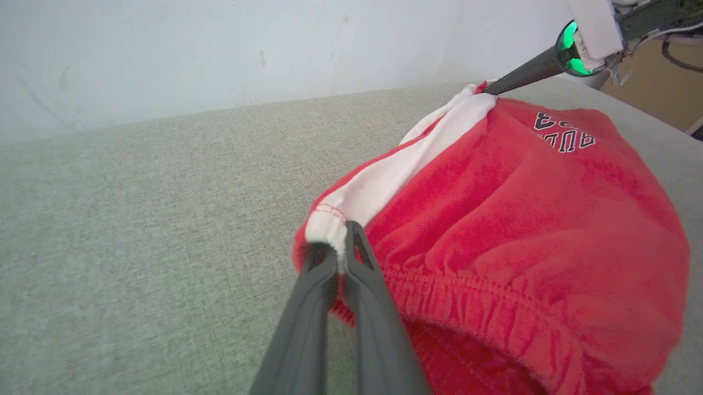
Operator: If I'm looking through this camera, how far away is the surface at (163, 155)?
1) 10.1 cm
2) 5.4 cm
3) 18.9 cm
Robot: 3) 18.9 cm
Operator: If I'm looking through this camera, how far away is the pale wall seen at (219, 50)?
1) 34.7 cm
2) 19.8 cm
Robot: 1) 34.7 cm
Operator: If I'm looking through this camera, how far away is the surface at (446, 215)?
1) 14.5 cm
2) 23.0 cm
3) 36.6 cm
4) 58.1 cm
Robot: 1) 14.5 cm
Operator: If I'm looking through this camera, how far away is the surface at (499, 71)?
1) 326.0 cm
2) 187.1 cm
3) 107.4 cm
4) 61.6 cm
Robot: 4) 61.6 cm
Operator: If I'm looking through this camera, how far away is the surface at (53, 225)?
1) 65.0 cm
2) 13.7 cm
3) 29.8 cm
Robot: 2) 13.7 cm
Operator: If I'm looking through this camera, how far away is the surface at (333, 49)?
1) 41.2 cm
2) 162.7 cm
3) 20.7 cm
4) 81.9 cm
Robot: 1) 41.2 cm
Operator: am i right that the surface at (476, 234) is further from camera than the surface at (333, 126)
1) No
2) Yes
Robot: 1) No
